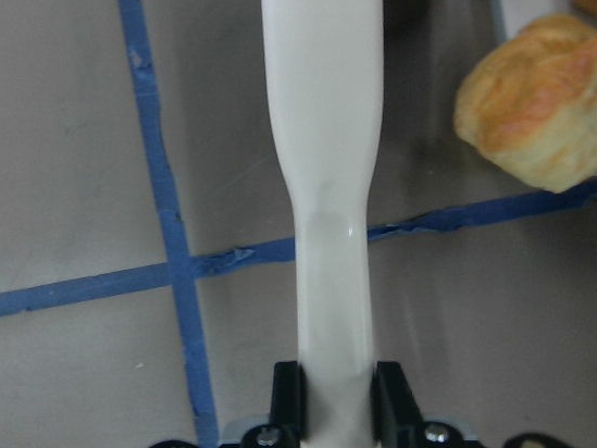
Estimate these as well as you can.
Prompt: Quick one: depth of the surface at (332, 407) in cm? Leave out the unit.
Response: 12.9

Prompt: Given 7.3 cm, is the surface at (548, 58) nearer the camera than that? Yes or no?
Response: No

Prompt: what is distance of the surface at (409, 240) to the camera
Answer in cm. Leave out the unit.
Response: 21.4

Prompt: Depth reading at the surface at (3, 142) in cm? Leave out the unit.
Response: 21.7

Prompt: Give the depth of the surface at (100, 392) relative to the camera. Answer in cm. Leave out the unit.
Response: 21.8

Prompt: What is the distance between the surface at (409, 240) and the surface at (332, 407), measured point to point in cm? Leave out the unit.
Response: 10.1

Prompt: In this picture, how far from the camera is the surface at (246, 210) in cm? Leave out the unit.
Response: 21.5

